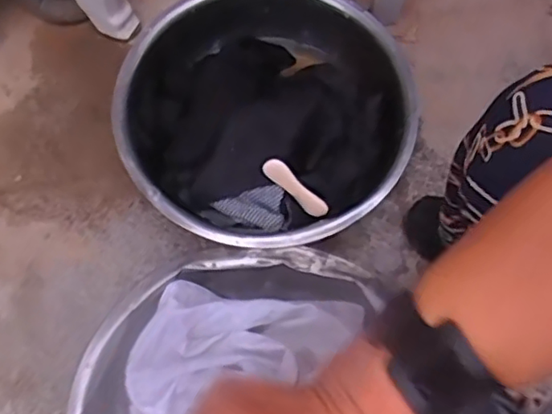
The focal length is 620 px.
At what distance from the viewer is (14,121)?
0.82 meters

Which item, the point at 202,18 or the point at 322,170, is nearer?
the point at 322,170

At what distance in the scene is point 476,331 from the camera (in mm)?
258

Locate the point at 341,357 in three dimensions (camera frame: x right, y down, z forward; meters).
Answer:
(0.030, 0.070, 0.287)

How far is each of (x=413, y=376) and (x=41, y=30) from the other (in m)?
0.78

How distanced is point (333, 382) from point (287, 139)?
416 mm

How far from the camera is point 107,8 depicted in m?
0.80

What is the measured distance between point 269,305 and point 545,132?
400 millimetres

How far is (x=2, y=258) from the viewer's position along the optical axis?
0.76m

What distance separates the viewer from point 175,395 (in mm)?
619

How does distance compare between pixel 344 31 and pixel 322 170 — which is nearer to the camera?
pixel 322 170

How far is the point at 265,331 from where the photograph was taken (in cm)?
66.3

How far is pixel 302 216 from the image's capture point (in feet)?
2.19

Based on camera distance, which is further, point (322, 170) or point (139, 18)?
point (139, 18)

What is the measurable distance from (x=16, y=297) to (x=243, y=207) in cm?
30.8

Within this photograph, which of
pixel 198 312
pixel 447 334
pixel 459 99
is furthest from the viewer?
pixel 459 99

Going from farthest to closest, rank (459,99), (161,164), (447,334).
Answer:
(459,99)
(161,164)
(447,334)

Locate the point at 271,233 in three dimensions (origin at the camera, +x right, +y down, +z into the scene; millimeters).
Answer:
(-5, 28, 662)

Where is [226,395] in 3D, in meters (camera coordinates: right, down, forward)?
(-0.021, 0.082, 0.270)

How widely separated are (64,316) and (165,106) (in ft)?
0.90

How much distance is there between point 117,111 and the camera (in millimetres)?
722

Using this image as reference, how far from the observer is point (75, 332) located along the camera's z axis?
732 mm

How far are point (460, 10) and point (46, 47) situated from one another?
0.58m
